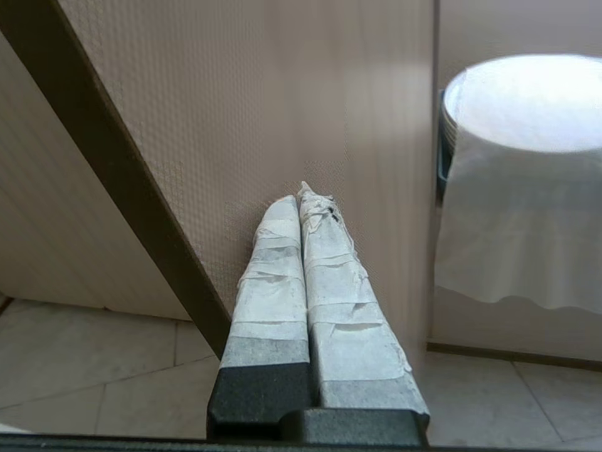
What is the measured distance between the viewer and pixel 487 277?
26.04 inches

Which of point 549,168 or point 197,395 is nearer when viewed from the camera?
point 549,168

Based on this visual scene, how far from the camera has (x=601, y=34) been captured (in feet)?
2.342

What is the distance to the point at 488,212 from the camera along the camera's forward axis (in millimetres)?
584

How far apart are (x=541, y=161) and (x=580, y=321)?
13.19 inches

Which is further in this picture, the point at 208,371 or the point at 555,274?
the point at 208,371

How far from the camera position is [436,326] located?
0.801 metres

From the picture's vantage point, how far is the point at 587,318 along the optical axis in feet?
2.269

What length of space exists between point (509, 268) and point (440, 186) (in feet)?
0.585

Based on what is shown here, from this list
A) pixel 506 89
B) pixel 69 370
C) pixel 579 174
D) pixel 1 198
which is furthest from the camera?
pixel 69 370

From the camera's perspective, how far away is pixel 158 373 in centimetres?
96.2

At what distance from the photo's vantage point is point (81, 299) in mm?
1072

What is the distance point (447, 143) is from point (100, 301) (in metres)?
0.937

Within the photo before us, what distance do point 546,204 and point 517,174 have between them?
0.198ft

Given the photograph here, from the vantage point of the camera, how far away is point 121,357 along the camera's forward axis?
1.014 m

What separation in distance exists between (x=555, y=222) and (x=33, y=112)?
0.793m

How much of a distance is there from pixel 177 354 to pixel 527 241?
80.3 centimetres

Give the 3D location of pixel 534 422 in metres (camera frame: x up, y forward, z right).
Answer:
(-0.352, 0.754, 0.417)

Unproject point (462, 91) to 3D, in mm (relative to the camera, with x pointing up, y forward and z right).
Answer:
(204, 634, 243)

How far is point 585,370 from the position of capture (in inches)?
31.58

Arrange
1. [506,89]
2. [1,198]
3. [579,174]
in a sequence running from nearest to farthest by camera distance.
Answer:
1. [579,174]
2. [506,89]
3. [1,198]

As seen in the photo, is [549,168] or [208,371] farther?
[208,371]

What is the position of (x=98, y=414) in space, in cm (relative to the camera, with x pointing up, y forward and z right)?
(-44.7, 90.9, -48.0)
